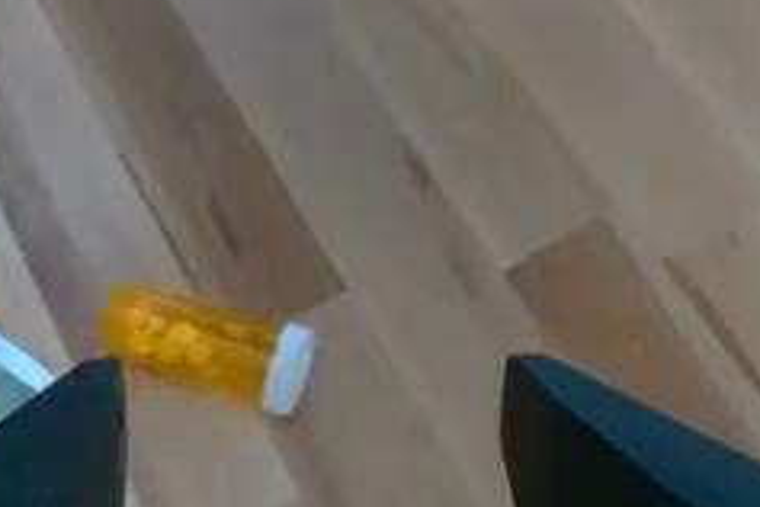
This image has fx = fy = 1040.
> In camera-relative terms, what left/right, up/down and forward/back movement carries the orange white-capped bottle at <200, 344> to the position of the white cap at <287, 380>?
2.6 cm right, then 0.9 cm down, then 0.8 cm back
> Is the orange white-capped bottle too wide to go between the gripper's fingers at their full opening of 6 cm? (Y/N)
N
